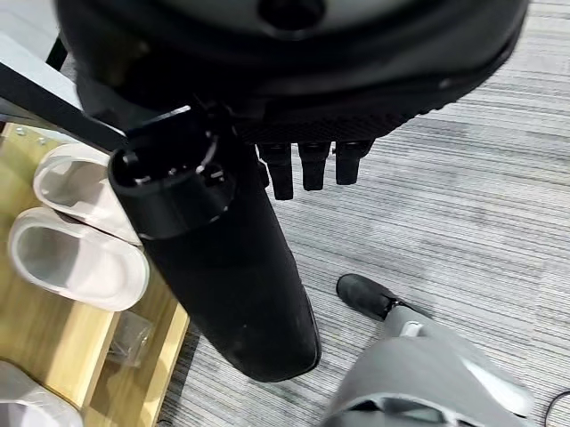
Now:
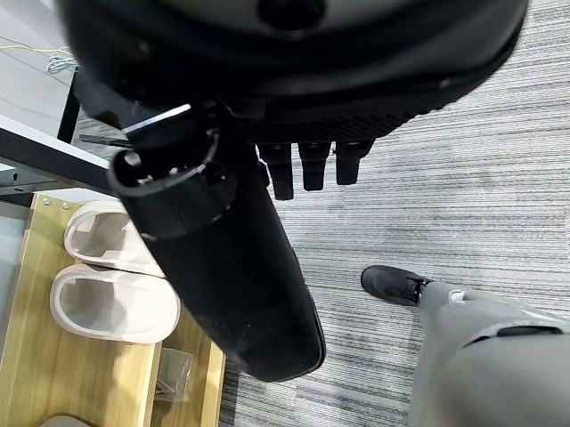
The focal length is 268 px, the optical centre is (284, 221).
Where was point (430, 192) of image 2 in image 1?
[424, 215]
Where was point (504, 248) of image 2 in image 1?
[479, 286]
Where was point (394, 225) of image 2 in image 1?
[382, 239]
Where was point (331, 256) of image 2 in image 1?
[313, 255]
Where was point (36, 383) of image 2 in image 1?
out of view
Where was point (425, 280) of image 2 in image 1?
[397, 300]
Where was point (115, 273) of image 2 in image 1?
[83, 228]
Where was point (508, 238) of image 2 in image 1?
[486, 278]
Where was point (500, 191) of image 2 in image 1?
[490, 231]
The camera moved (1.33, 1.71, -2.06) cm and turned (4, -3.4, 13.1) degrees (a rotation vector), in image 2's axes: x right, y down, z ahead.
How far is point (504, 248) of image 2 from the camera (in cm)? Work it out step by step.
Same point in image 1: (479, 286)
Lens distortion: small
With the camera's turn undone = (479, 286) rotated by (-4, 3.4, -13.1) degrees = (520, 259)
Parallax in x = 520 - 504 = 16 px
Pixels from centre = 520 - 284 = 236 px
Depth = (focal length * move right - pixels from centre * move ahead) / parallax = (268 * 1.33 - 236 * (-2.06)) / 16 = (356.44 - (-486.16)) / 16 = 842.6 / 16 = 52.7 cm
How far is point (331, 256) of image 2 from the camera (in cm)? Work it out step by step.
Same point in image 1: (313, 255)
Lens distortion: small
With the camera's turn undone = (313, 255) rotated by (-4, 3.4, -13.1) degrees = (339, 265)
Parallax in y = 265 - 256 = 9 px, too small to triangulate
Depth by eye ≈ 63.2 cm
